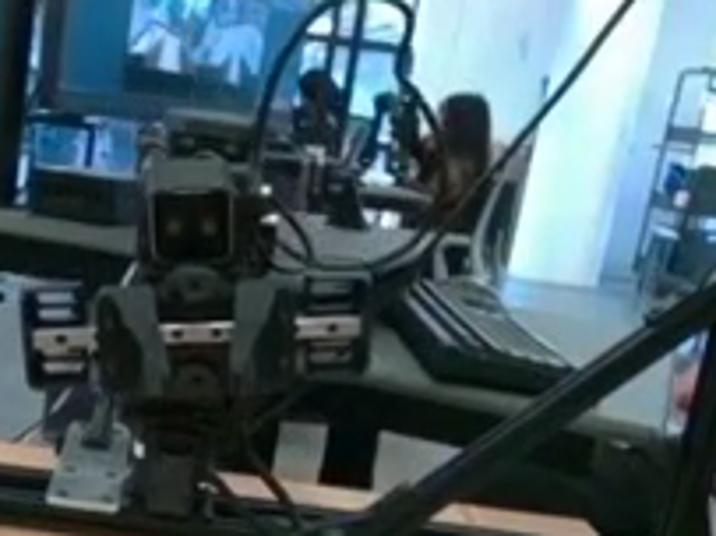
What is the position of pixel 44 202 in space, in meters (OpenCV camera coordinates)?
(-0.351, -0.074, 1.255)

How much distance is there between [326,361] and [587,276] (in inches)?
213.55

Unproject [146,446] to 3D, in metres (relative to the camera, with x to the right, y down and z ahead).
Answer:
(-0.147, 0.123, 0.775)

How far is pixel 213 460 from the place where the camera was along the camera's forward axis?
0.79 meters

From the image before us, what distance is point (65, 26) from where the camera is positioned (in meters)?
1.13

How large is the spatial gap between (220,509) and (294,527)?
5.7cm

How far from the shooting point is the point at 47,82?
1.14 meters

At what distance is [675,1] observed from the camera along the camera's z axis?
583.5 cm

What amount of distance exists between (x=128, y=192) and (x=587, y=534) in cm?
61.7

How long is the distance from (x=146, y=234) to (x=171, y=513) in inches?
9.62

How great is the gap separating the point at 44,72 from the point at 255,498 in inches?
21.33

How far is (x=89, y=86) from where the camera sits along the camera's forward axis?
119.1cm

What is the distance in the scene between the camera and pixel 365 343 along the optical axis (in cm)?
62.7

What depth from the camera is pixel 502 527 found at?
0.89m

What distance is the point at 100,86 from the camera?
120.7 centimetres

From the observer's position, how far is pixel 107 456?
0.84 meters

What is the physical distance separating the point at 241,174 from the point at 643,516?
515mm

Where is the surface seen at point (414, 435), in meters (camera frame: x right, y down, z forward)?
(0.051, 0.162, 1.115)
